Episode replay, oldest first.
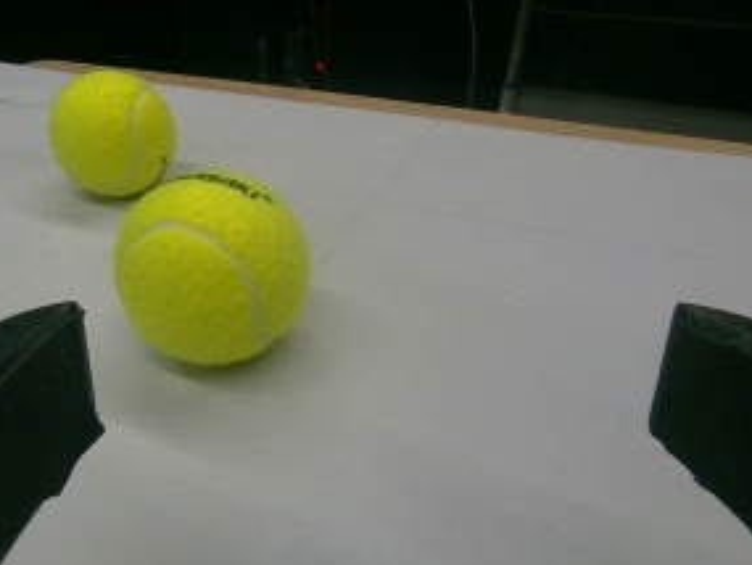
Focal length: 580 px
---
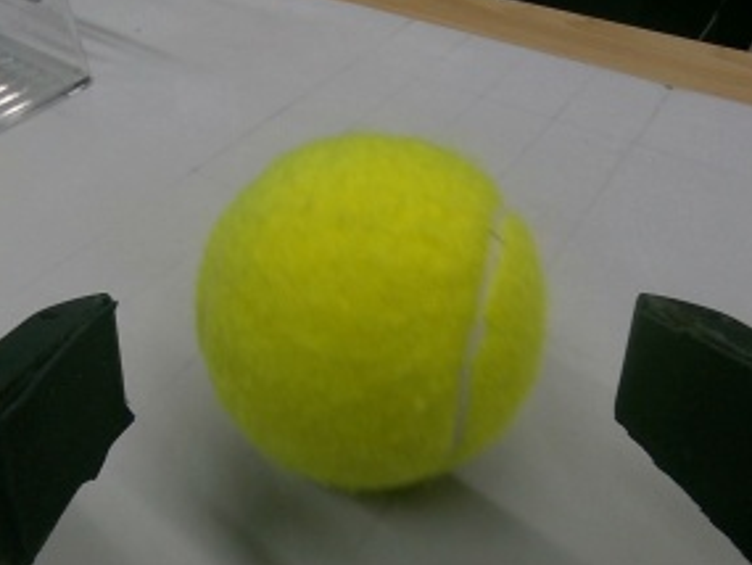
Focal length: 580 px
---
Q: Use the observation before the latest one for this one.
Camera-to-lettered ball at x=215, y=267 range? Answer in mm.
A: 171 millimetres
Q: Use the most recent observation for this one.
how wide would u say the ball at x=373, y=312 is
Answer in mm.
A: 60 millimetres
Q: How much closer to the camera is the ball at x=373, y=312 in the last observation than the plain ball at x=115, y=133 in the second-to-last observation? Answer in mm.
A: 201 millimetres
